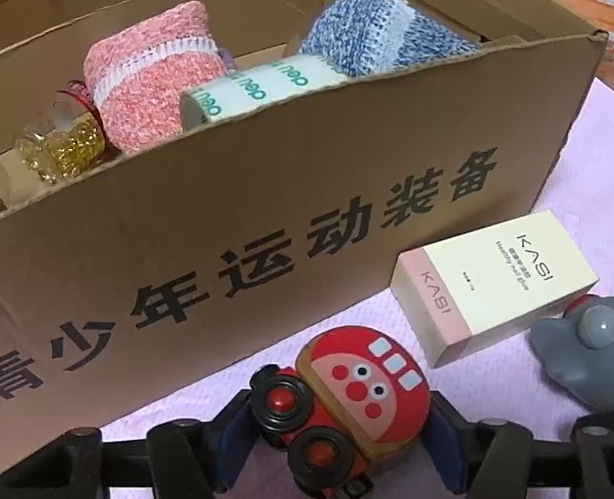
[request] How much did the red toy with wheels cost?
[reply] I can't tell its price from the photo.
[request] hey which is further back, the cardboard box at pixel (196, 219) or the tape roll at pixel (252, 93)
[reply] the tape roll
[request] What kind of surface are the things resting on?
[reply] A pale purple surface
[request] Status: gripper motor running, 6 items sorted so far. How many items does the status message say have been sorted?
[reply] 6 items
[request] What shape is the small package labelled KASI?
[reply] It is a rectangular box.
